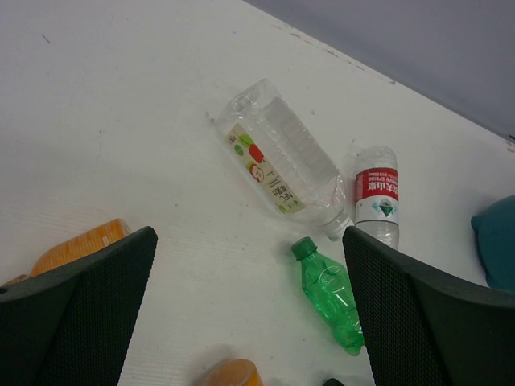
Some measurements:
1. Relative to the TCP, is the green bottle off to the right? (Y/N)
Y.
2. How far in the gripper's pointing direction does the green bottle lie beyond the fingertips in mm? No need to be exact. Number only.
100
